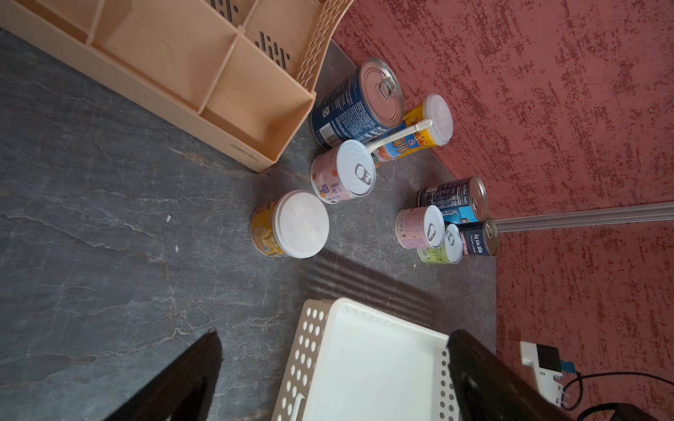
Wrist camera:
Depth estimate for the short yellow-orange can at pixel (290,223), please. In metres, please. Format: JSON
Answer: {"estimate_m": 0.234}
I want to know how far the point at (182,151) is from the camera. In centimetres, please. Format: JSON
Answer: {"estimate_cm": 24.8}
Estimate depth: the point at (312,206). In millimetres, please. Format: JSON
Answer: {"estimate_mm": 253}
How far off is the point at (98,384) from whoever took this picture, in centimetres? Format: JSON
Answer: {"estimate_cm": 18.8}
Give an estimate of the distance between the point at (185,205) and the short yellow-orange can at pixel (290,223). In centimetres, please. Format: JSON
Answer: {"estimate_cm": 11.1}
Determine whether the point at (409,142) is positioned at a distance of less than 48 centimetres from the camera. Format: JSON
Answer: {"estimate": true}
